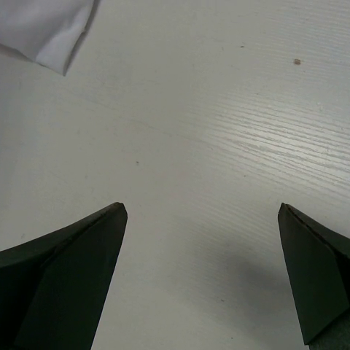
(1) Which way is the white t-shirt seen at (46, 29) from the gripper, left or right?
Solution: Left.
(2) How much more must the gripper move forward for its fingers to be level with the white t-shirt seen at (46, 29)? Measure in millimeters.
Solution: 267 mm.
